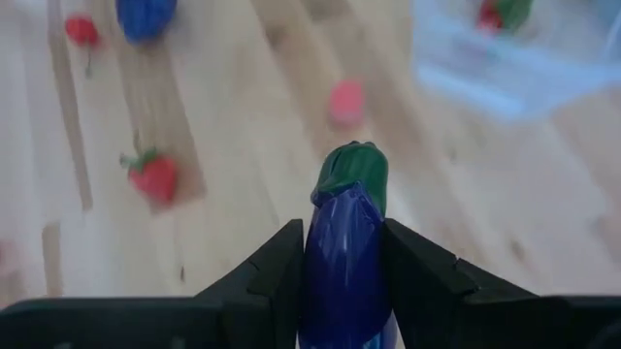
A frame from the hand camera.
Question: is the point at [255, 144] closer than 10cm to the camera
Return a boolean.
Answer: False

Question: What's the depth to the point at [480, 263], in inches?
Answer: Approximately 8.3in.

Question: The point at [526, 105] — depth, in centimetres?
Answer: 23.9cm, roughly.

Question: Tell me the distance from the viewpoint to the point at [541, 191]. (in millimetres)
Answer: Depth: 221mm.

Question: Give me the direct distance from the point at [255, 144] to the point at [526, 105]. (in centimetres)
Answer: Estimated: 21.1cm.

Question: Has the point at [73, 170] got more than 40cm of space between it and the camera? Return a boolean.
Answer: False

